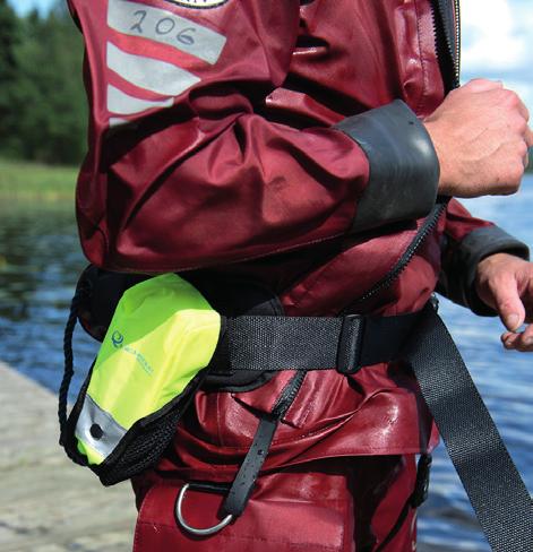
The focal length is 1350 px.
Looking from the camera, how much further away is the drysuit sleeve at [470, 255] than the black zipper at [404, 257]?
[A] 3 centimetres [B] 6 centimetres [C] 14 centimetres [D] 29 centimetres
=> D
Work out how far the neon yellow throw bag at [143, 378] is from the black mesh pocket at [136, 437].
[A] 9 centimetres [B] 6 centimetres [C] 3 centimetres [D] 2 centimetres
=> B
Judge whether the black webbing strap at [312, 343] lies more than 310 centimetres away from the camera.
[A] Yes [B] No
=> B
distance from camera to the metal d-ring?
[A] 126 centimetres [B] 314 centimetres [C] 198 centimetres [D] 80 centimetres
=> A
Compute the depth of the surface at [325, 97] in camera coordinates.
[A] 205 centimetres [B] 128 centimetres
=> B
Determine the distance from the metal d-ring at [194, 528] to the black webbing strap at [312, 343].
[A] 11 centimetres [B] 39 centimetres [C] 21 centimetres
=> C
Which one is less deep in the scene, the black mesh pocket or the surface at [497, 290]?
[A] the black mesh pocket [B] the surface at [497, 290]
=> A
